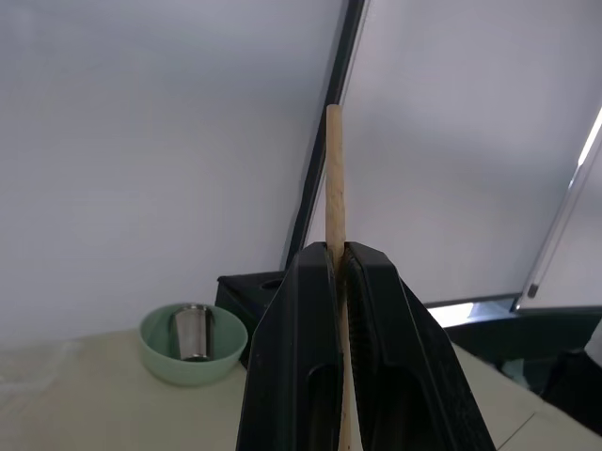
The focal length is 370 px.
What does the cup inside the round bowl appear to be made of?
Shiny metal
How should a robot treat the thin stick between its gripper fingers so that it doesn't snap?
Hold it with gentle pressure and avoid bending it.
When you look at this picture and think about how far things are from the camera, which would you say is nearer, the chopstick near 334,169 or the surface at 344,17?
the chopstick near 334,169
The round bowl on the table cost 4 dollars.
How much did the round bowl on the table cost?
The round bowl cost 4 dollars.
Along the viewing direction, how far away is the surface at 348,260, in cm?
approximately 9 centimeters
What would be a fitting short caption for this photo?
Gripper holding a stick near a green bowl
